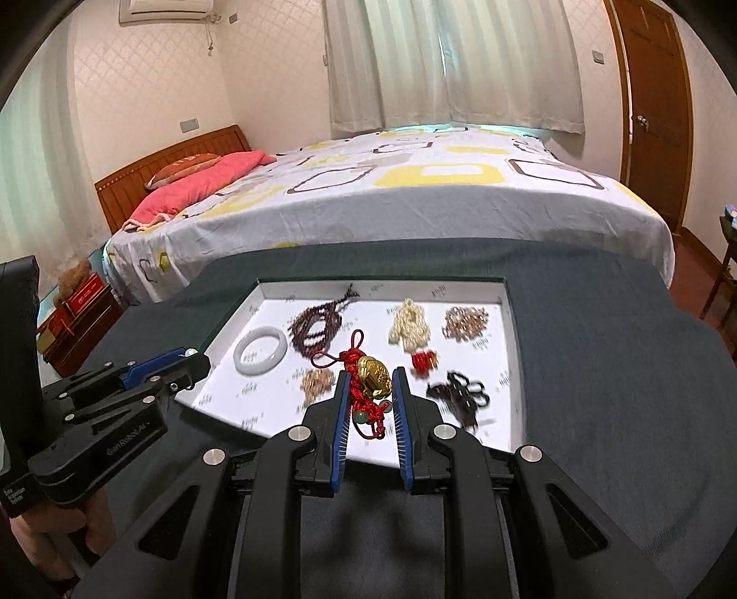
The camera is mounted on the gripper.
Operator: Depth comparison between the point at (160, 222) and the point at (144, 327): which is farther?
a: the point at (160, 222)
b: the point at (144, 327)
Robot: a
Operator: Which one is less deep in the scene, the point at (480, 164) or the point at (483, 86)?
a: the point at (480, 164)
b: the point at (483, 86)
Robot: a
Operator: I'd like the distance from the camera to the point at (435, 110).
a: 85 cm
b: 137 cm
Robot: b
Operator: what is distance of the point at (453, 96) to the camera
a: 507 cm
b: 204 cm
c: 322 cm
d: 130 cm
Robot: d
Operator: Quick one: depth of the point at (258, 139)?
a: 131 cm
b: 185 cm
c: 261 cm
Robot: b
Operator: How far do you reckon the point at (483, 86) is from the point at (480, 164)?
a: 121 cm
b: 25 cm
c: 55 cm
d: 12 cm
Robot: a
